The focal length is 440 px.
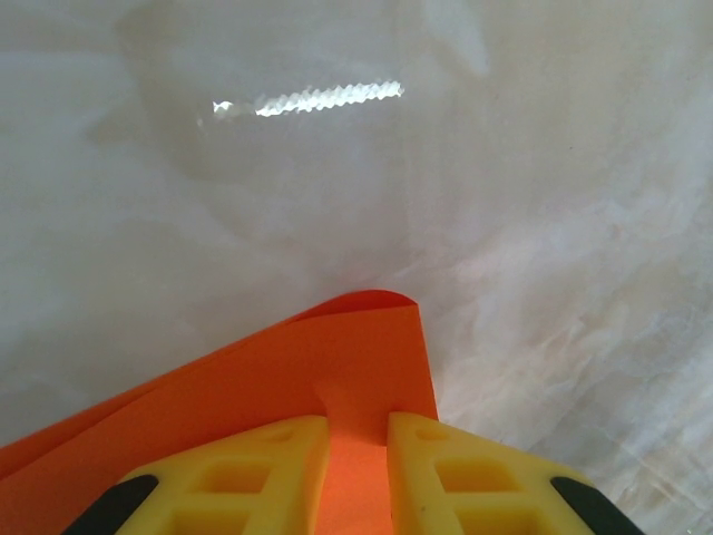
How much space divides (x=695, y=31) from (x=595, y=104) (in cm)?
3.2

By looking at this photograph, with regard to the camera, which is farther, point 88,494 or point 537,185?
point 537,185

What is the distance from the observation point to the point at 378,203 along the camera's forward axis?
0.252 feet

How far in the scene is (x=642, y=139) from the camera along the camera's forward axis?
0.104 meters

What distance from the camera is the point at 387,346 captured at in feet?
0.290

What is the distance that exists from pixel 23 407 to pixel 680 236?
6.42 inches

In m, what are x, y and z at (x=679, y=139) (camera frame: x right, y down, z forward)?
(0.084, -0.034, 0.111)

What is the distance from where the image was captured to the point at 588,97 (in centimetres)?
9.1

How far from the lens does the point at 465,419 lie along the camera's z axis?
4.50 inches

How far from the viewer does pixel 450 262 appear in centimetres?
9.0

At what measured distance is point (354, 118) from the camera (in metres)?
0.069

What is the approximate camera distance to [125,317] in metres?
0.064

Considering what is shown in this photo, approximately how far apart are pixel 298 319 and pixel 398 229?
2.5 centimetres

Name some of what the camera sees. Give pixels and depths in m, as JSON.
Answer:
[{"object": "bare table", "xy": [535, 167], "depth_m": 0.091}, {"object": "orange sheet", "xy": [335, 368], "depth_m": 0.085}]

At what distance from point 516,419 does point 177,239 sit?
10.7cm

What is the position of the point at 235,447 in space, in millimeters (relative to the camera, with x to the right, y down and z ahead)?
(-19, 29, 73)

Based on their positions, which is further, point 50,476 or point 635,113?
point 635,113

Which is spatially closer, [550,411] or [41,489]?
[41,489]
